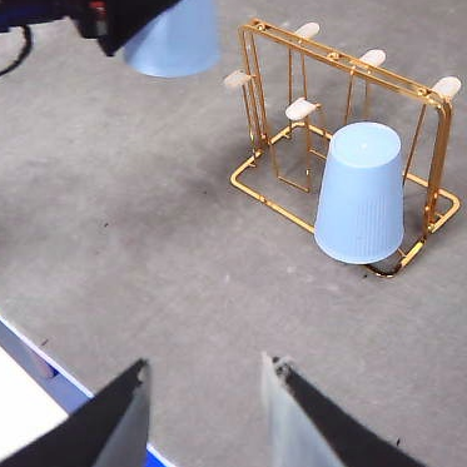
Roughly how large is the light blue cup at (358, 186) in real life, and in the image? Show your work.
Real span ≈ 12.4 cm
Edges: (358, 123), (358, 263)
Span in pixels = 263 − 123 = 140 px
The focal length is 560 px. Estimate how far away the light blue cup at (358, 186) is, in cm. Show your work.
Distance = focal length × real span / span in pixels = 560 × 12.4 / 140 = 49.6 cm
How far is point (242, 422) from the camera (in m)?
0.490
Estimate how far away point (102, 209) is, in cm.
66.8
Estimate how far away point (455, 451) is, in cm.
44.8
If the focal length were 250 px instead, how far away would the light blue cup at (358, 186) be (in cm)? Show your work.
Distance = focal length × real span / span in pixels = 250 × 12.4 / 140 = 22.1 cm
